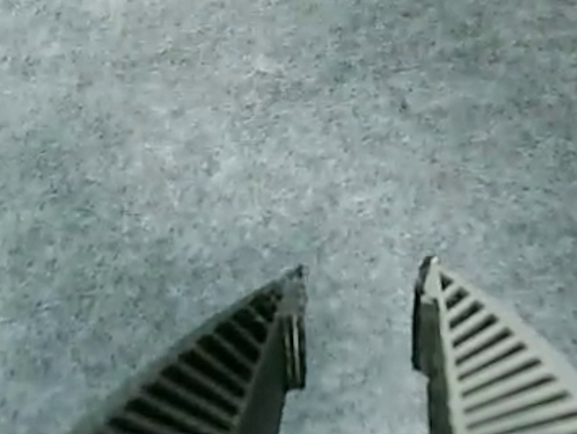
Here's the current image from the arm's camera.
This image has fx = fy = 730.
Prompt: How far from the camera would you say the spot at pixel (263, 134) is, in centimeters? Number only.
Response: 19.9

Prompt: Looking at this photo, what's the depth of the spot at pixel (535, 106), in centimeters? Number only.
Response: 18.2

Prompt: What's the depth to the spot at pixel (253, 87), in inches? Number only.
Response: 8.1

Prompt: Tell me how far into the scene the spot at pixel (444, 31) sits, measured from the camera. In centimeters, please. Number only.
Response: 19.7

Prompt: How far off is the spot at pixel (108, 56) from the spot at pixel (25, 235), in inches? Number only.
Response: 2.3

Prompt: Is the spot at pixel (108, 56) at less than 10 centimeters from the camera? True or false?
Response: false

